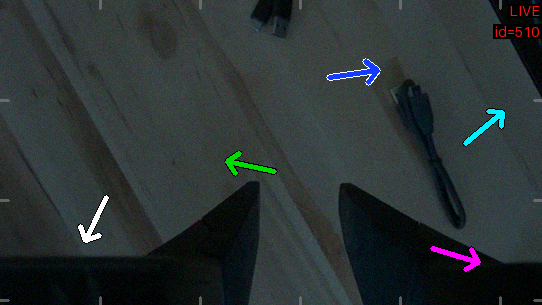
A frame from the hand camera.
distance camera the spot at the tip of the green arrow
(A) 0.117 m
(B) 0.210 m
B
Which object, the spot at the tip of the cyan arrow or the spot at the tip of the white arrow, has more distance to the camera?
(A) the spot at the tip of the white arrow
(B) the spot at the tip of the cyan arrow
B
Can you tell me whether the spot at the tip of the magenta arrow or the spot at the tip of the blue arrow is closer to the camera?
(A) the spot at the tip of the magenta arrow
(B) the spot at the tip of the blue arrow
A
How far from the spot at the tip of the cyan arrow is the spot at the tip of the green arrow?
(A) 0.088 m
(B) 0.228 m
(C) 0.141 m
B
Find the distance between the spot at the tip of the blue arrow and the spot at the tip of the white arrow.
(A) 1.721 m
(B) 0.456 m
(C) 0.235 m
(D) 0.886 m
C
